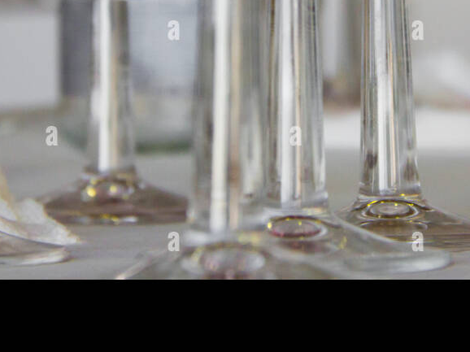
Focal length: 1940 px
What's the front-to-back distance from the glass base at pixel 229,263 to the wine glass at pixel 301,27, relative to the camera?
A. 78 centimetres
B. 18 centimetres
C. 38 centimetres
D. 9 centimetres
D
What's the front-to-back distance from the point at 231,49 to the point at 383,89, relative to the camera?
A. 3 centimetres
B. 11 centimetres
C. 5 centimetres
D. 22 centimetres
B
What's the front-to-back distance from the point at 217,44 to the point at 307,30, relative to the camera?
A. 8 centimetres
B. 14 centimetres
A
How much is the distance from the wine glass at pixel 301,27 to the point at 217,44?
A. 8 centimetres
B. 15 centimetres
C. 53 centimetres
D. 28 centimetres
A
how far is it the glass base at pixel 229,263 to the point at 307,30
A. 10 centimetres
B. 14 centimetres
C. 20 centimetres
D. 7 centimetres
A
